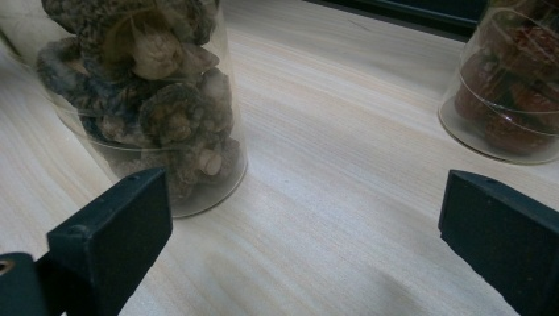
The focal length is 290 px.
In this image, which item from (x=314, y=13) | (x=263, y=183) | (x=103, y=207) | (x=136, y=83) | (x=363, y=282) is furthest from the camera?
(x=314, y=13)

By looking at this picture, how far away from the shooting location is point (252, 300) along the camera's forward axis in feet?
0.35

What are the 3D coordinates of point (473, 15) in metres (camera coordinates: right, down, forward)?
(0.159, -0.116, 0.231)

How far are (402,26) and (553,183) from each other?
176 millimetres

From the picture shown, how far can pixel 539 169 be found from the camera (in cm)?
14.4

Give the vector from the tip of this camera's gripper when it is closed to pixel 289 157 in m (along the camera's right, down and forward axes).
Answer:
(-0.003, -0.007, 0.042)

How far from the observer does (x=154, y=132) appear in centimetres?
9.8

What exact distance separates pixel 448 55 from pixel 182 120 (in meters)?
0.21

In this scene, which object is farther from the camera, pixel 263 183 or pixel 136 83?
pixel 263 183

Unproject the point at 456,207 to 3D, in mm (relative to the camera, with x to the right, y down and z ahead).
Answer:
(50, 14, 80)

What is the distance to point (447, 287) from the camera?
0.353 feet

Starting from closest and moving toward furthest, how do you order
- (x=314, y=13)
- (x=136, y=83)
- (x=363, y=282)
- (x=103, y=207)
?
(x=103, y=207), (x=136, y=83), (x=363, y=282), (x=314, y=13)

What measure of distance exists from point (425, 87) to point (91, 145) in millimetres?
194

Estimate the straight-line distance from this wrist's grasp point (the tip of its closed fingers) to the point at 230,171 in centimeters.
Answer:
3.7

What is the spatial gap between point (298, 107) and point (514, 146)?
0.12 m

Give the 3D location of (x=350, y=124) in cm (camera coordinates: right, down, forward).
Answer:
(4.2, -2.0, 17.0)

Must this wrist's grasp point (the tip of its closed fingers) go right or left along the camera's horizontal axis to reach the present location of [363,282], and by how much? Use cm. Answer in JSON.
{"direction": "right", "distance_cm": 2.4}

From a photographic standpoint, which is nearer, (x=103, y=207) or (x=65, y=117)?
(x=103, y=207)

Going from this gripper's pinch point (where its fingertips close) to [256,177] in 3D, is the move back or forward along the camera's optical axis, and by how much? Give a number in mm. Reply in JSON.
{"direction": "forward", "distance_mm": 34}

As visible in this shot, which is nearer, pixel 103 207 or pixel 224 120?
pixel 103 207

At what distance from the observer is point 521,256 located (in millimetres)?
62

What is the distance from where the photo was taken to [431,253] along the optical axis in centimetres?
11.7

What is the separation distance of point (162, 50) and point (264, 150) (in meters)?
0.08

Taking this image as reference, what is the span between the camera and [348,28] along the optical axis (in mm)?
255

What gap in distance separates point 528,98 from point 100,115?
6.66 inches

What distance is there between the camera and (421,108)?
7.01 inches

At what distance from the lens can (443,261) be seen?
4.50 inches
